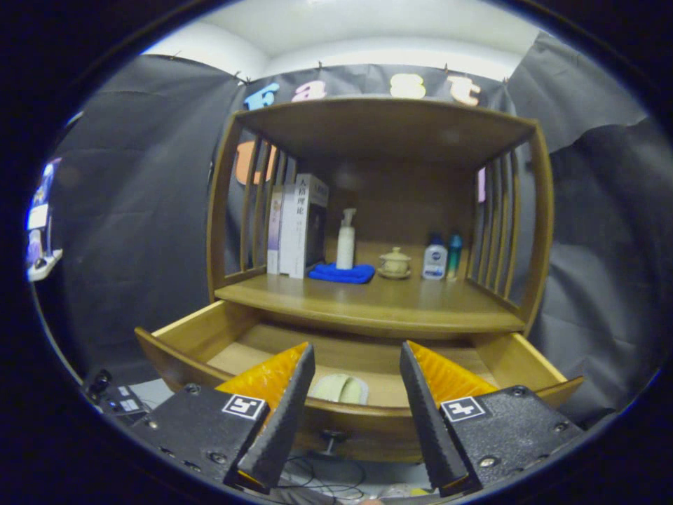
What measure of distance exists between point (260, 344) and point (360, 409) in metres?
0.319

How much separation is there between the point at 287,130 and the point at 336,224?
0.344 m

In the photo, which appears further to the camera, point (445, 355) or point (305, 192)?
point (305, 192)

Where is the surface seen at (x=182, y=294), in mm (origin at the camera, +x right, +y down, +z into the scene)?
(-818, 244, 954)

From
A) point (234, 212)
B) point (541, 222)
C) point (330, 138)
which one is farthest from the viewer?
point (234, 212)

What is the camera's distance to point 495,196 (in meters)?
0.401

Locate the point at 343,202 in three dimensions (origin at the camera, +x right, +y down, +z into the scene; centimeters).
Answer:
(1.7, -17.1, 65.7)

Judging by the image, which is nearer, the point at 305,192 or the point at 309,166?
the point at 305,192

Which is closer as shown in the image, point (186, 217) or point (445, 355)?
point (445, 355)

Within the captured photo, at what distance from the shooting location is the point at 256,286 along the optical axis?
0.431 metres

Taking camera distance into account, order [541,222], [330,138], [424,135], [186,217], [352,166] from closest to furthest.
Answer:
[541,222], [424,135], [330,138], [352,166], [186,217]

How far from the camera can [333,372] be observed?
1.056 feet

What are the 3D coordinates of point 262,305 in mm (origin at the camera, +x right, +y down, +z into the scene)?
(-120, 95, 338)

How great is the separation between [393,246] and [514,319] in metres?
0.414

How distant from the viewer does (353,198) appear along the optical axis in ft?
2.125

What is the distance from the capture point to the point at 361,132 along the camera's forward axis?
42.6cm

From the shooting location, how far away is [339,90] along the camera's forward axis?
89.2 cm

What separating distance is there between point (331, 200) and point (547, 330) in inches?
38.75

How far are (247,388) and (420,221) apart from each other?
61.8cm

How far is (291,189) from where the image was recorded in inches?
20.14

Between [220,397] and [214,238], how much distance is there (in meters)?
0.355

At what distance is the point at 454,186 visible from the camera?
1.856 ft

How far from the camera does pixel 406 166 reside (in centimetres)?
59.7
